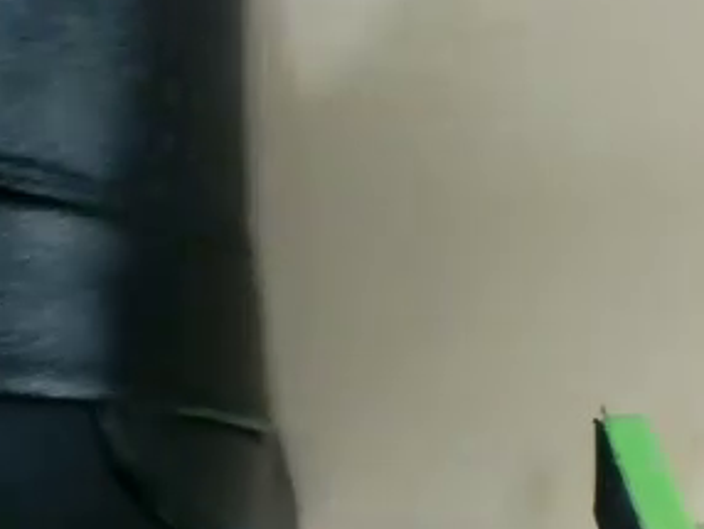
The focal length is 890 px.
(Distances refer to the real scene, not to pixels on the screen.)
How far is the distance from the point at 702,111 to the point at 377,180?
0.215ft

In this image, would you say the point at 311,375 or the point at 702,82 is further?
the point at 311,375

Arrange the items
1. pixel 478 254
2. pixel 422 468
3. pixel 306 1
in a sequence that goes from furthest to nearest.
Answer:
pixel 422 468
pixel 478 254
pixel 306 1

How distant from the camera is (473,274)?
18.1 cm

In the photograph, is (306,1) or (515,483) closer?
(306,1)

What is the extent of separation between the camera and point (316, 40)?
0.160m

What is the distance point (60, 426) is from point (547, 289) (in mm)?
115

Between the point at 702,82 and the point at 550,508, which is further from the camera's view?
the point at 550,508

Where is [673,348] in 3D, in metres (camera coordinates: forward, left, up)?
(0.188, -0.071, -0.019)

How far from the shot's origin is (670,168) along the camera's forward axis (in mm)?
170

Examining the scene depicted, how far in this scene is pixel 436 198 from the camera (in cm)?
17.3

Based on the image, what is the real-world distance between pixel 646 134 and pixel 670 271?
32 mm

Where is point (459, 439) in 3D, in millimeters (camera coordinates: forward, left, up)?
(199, -24, -40)

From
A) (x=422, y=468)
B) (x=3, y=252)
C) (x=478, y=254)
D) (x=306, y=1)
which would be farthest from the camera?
(x=422, y=468)

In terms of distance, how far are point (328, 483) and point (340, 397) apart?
0.082 feet

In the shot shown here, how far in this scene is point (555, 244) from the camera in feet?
0.582

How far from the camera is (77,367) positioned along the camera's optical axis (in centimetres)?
9.5

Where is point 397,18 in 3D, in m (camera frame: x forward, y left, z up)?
(0.158, -0.008, 0.044)

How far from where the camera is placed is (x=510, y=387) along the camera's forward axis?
0.193 meters

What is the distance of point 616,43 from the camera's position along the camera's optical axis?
0.159 metres

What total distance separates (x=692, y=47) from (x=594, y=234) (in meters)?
0.042

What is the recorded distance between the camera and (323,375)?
0.192 metres

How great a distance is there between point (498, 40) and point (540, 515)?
4.56 inches
